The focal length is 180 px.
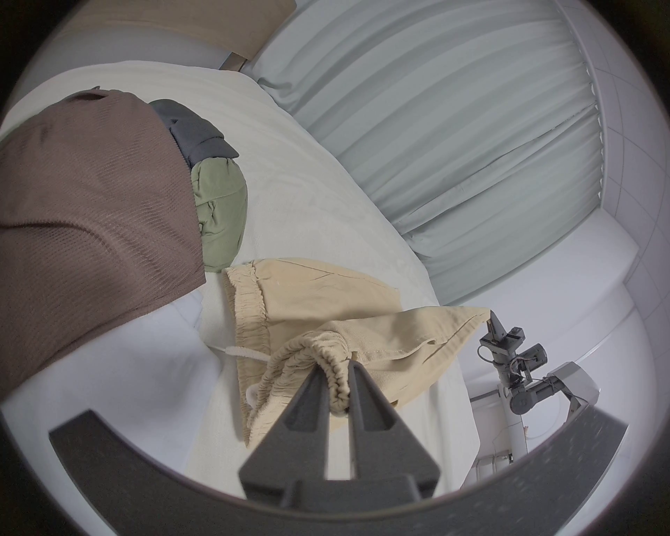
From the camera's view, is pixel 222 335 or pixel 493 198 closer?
pixel 222 335

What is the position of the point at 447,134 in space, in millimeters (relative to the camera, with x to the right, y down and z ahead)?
(668, -791, 803)

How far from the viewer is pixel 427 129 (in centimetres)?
80.6

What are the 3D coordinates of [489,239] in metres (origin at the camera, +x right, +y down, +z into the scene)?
(1.370, -0.252, 1.283)

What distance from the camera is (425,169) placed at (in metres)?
0.99

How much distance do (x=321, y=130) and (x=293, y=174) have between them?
0.72 meters

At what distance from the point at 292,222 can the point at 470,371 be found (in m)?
2.41

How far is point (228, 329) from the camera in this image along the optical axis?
5.69 inches

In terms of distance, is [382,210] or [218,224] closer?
[218,224]

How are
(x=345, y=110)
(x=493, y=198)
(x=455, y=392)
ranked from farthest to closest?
(x=493, y=198) → (x=345, y=110) → (x=455, y=392)

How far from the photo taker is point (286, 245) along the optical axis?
25.9 centimetres

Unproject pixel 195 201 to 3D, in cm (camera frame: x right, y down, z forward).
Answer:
(-12.5, -6.0, 13.1)

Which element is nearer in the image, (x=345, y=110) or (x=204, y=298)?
(x=204, y=298)

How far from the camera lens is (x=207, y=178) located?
14.6cm

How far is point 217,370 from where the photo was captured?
114 millimetres

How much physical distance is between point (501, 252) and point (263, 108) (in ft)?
6.92

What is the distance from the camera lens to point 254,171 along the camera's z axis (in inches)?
10.99

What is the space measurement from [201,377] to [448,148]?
136.7cm

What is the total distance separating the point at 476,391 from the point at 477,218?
2.05 metres

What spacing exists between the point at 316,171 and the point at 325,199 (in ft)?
0.53

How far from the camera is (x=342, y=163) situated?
1.00 m

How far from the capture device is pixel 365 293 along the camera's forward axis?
321mm

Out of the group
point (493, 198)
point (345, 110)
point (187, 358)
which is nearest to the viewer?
point (187, 358)
